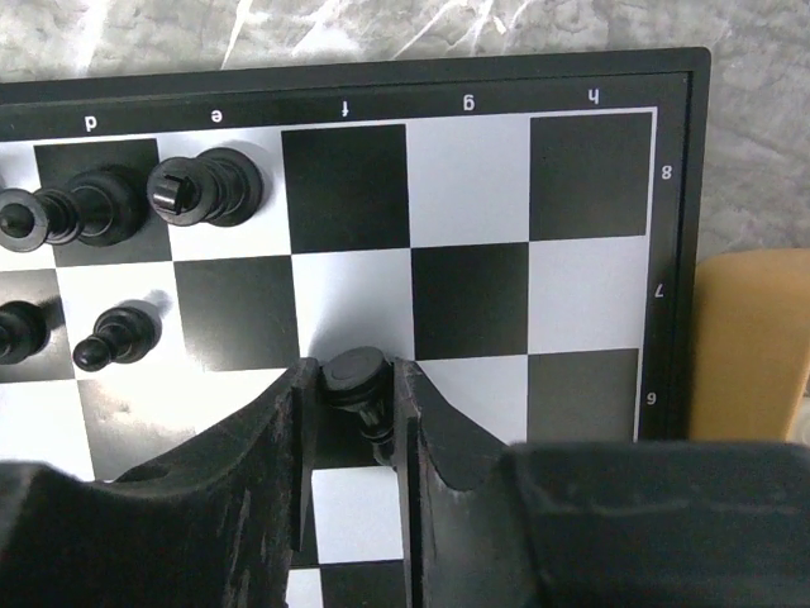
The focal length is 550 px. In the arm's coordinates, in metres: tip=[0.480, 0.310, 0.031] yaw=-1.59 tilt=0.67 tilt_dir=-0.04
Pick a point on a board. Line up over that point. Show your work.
Board: pixel (466, 240)
Going straight down, the gripper lands at: (355, 370)
Offset right in the picture ≈ 0.029 m
Offset up in the picture ≈ 0.035 m
Picture right, in the arm's axes = (cos(yaw), sin(yaw)) = (cos(-1.59), sin(-1.59)) = (-0.019, -1.000)
Picture up, in the arm's axes = (-sin(yaw), cos(yaw)) = (1.000, -0.019)
Move = offset right × picture right + offset up × picture up = 0.029 × (-0.019, -1.000) + 0.035 × (1.000, -0.019) = (0.034, -0.030) m
New position = tip + move = (0.480, 0.310) + (0.034, -0.030) = (0.514, 0.280) m
Distance to move = √(0.034² + (-0.030)²) = 0.045 m
Lined up before moving (within 0.02 m)? 0.045 ≥ 0.02, so no
